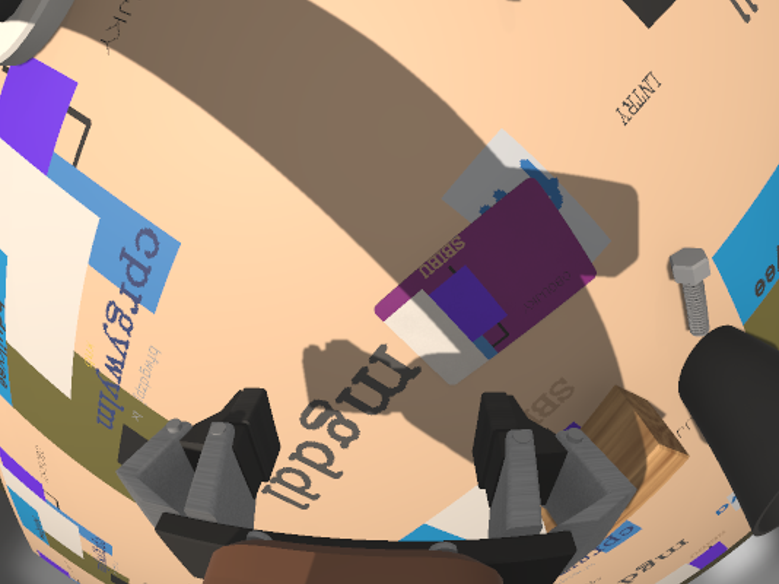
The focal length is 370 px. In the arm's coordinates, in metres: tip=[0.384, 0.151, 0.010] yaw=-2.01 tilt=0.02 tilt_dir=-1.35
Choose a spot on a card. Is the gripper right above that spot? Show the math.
Card: pixel (489, 283)
Going straight down, the gripper lands at: (381, 339)
Error right in the image ≈ 0.045 m
Error up in the image ≈ 0.027 m
Image right, in the arm's axes = (cos(yaw), sin(yaw)) = (cos(-2.01), sin(-2.01)) = (-0.425, -0.905)
Image up, in the arm's axes = (-sin(yaw), cos(yaw)) = (0.905, -0.425)
Move = error right * image right + error up * image up = 0.045 * (-0.425, -0.905) + 0.027 * (0.905, -0.425) = (0.005, -0.052) m
Target = tip + move = (0.384, 0.151) + (0.005, -0.052) = (0.389, 0.099) m
Length of the move = sqrt(0.005^2 + (-0.052)^2) = 0.052 m
Lined up (within 0.02 m)? 0.052 >= 0.02, so no
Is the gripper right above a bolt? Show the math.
Bolt: pixel (692, 275)
Going straight down, the gripper lands at: (381, 339)
Error right in the image ≈ 0.137 m
Error up in the image ≈ 0.043 m
Image right, in the arm's axes = (cos(yaw), sin(yaw)) = (cos(-2.01), sin(-2.01)) = (-0.425, -0.905)
Image up, in the arm's axes = (-sin(yaw), cos(yaw)) = (0.905, -0.425)
Move = error right * image right + error up * image up = 0.137 * (-0.425, -0.905) + 0.043 * (0.905, -0.425) = (-0.019, -0.142) m
Target = tip + move = (0.384, 0.151) + (-0.019, -0.142) = (0.365, 0.009) m
Length of the move = sqrt((-0.019)^2 + (-0.142)^2) = 0.143 m
Lined up (within 0.02 m)? 0.143 >= 0.02, so no
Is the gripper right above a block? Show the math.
Block: pixel (632, 447)
Going straight down, the gripper lands at: (381, 339)
Error right in the image ≈ 0.118 m
Error up in the image ≈ -0.036 m
Image right, in the arm's axes = (cos(yaw), sin(yaw)) = (cos(-2.01), sin(-2.01)) = (-0.425, -0.905)
Image up, in the arm's axes = (-sin(yaw), cos(yaw)) = (0.905, -0.425)
Move = error right * image right + error up * image up = 0.118 * (-0.425, -0.905) + (-0.036) * (0.905, -0.425) = (-0.083, -0.091) m
Target = tip + move = (0.384, 0.151) + (-0.083, -0.091) = (0.301, 0.060) m
Length of the move = sqrt((-0.083)^2 + (-0.091)^2) = 0.123 m
Lined up (within 0.02 m)? 0.123 >= 0.02, so no
